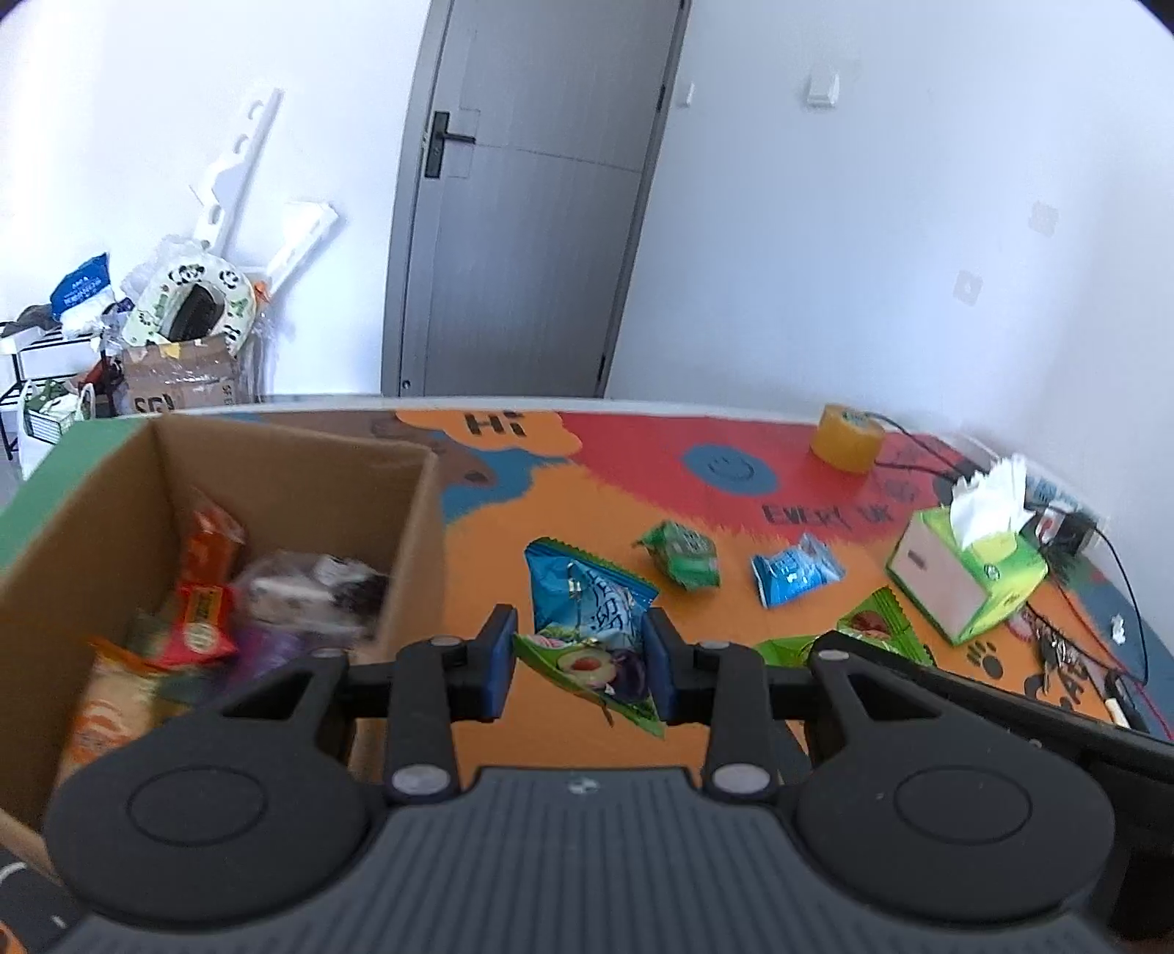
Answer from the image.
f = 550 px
Q1. If arms enter from the left and right edges of the photo and the nearer arm always does the grasp, should the left arm take the cardboard box seen at <968, 591>?
A1. no

Q2. To look directly at the cardboard box seen at <968, 591>, should a person sharing the camera's viewpoint turn left or right?
A2. right

Q3. Suppose you stand behind the camera facing the same way. Which shoulder, left or right, is the yellow tape roll closer to?
A3. right

